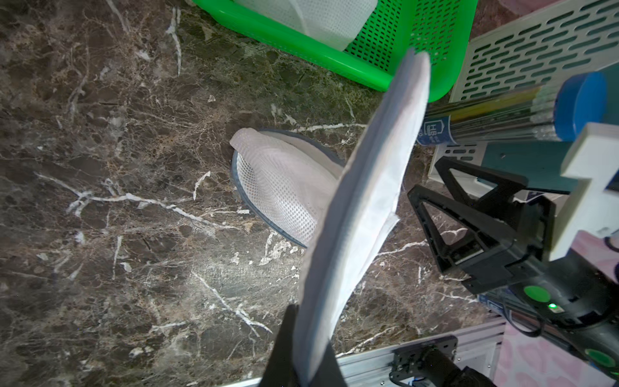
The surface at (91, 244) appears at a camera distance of 0.266 m.
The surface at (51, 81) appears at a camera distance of 0.232 m.
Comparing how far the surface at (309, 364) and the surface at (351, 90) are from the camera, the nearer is the surface at (309, 364).
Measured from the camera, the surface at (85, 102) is 0.244 m away.
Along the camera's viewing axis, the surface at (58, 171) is 0.245 m out.
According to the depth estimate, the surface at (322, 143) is 0.350 m from the camera.
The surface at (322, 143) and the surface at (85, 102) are 0.298 m apart.
